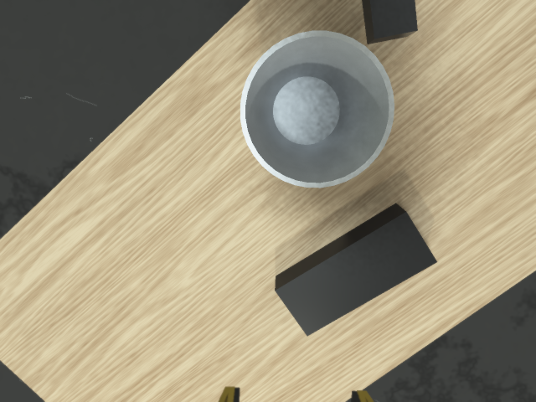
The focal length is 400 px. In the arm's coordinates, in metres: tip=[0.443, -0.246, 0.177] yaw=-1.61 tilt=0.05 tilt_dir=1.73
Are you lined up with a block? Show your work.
Block: at (353, 269)
Going straight down, the gripper lands at: (287, 207)
Error right in the image ≈ 0.057 m
Error up in the image ≈ -0.042 m
Image right, in the arm's axes = (cos(yaw), sin(yaw)) = (cos(-1.61), sin(-1.61)) = (-0.039, -0.999)
Image up, in the arm's axes = (-sin(yaw), cos(yaw)) = (0.999, -0.039)
Move = error right × image right + error up × image up = 0.057 × (-0.039, -0.999) + (-0.042) × (0.999, -0.039) = (-0.044, -0.055) m
New position = tip + move = (0.443, -0.246) + (-0.044, -0.055) = (0.399, -0.301) m
Length of the move = √((-0.044)² + (-0.055)²) = 0.070 m
Lined up (within 0.02 m)? 0.070 ≥ 0.02, so no
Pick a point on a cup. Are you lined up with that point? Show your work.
Cup: at (316, 109)
Going straight down, the gripper lands at: (287, 207)
Error right in the image ≈ 0.020 m
Error up in the image ≈ 0.085 m
Image right, in the arm's axes = (cos(yaw), sin(yaw)) = (cos(-1.61), sin(-1.61)) = (-0.039, -0.999)
Image up, in the arm's axes = (-sin(yaw), cos(yaw)) = (0.999, -0.039)
Move = error right × image right + error up × image up = 0.020 × (-0.039, -0.999) + 0.085 × (0.999, -0.039) = (0.084, -0.023) m
New position = tip + move = (0.443, -0.246) + (0.084, -0.023) = (0.527, -0.269) m
Length of the move = √(0.084² + (-0.023)²) = 0.087 m
Lined up (within 0.02 m)? 0.087 ≥ 0.02, so no
